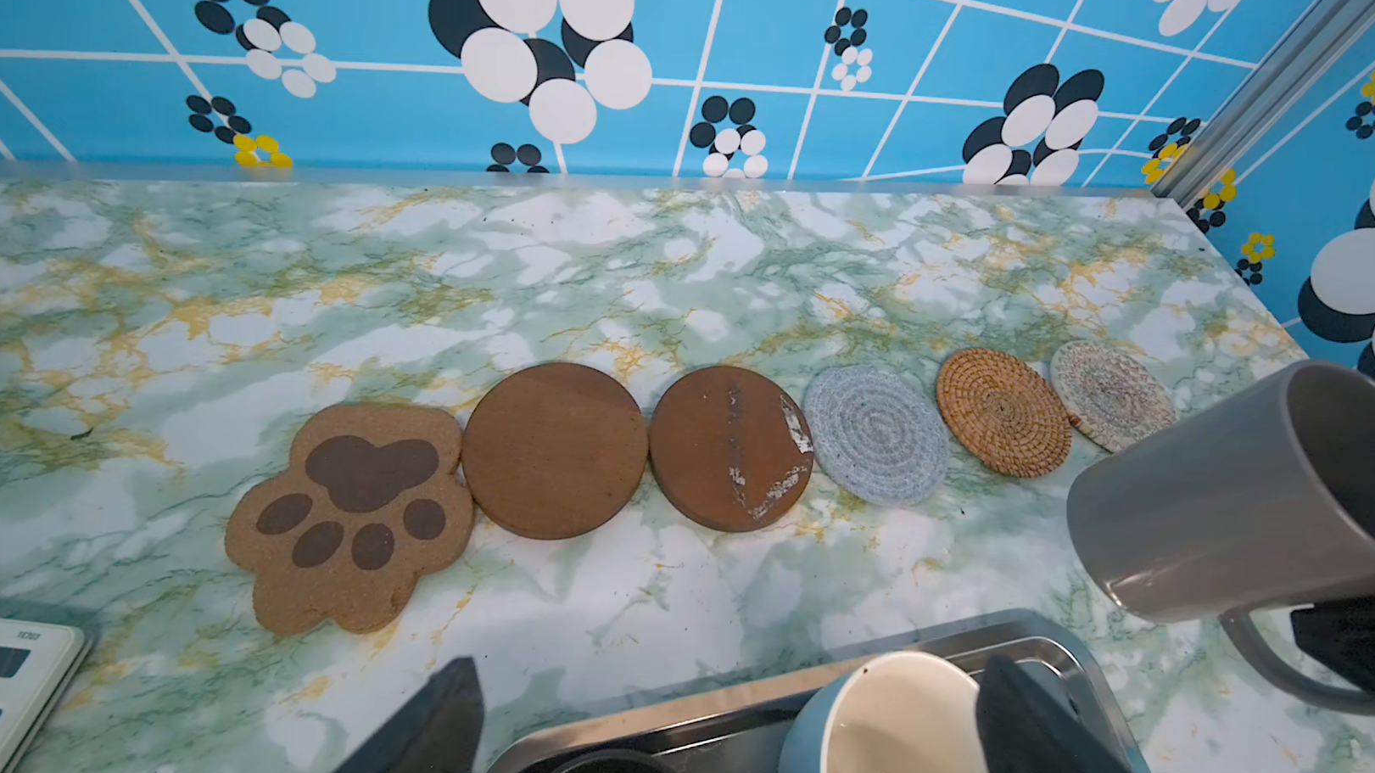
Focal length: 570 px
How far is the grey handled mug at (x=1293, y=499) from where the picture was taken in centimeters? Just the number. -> 19.9
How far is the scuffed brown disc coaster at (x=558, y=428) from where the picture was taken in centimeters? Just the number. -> 35.6
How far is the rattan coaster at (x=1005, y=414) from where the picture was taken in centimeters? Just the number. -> 43.6
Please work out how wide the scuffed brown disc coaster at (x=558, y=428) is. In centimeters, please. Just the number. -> 10.8
